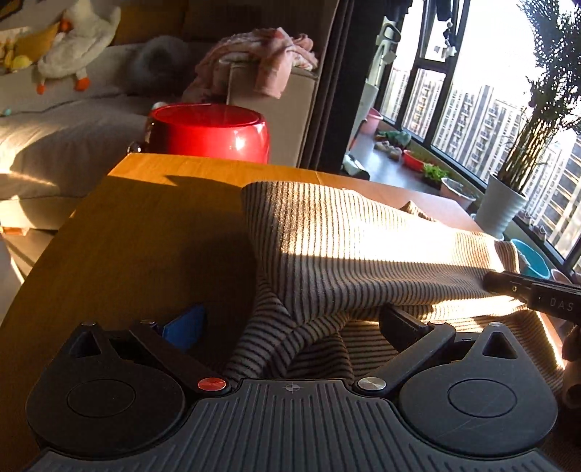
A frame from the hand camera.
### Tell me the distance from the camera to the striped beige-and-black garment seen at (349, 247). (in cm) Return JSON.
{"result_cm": 16.1}

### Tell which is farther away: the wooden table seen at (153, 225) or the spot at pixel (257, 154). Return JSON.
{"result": "spot at pixel (257, 154)"}

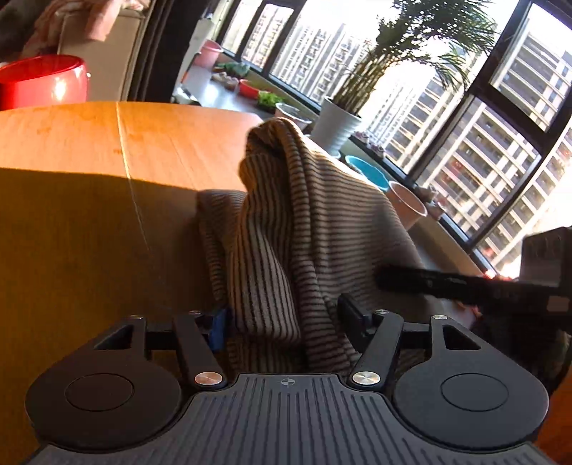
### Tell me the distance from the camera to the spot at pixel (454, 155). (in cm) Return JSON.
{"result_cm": 156.1}

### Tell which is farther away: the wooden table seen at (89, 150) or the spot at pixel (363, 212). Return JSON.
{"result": "wooden table seen at (89, 150)"}

